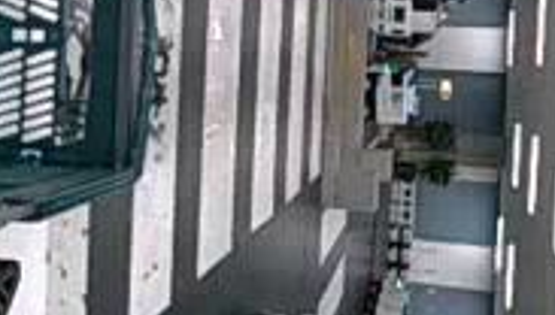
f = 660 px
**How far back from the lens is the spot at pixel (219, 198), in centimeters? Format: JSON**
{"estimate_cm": 353.1}

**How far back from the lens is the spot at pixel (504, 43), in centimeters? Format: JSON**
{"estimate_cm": 1287.0}

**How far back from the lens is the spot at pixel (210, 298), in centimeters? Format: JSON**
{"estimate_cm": 354.5}

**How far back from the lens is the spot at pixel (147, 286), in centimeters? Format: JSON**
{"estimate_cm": 272.1}

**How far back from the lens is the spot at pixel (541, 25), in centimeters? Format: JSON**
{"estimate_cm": 983.6}

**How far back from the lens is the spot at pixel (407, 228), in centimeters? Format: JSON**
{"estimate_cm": 1371.1}

